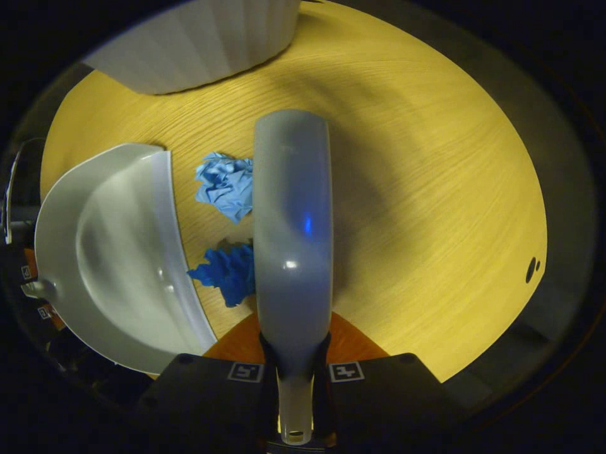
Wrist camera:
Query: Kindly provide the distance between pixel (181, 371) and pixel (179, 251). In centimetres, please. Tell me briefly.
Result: Pixel (181, 371) and pixel (179, 251) are 10.7 cm apart.
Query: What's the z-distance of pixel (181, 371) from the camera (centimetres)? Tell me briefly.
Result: From the lens, pixel (181, 371) is about 5.3 cm away.
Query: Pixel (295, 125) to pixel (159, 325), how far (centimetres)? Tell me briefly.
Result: As the crow flies, pixel (295, 125) to pixel (159, 325) is 22.5 cm.
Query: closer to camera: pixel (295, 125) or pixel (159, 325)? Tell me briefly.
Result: Between pixel (295, 125) and pixel (159, 325), the one closer to the camera is pixel (295, 125).
